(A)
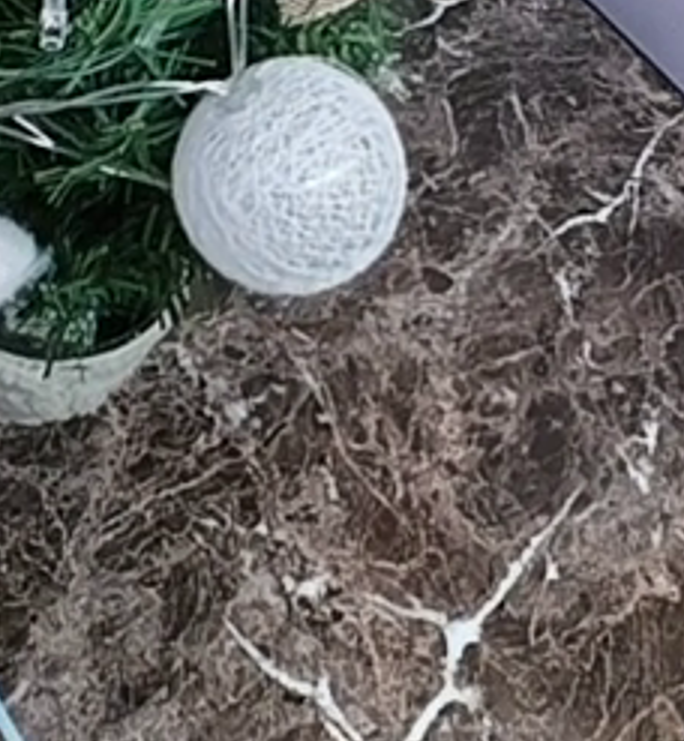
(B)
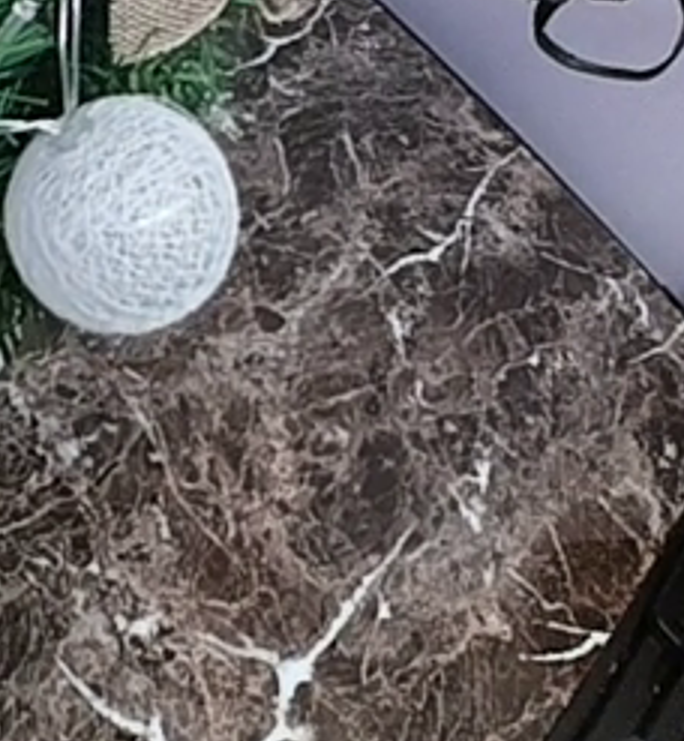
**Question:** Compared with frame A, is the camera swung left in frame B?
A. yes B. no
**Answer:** B

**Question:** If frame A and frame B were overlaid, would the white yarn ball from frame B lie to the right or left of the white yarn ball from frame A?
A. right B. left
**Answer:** B

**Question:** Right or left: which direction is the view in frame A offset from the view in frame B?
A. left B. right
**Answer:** A

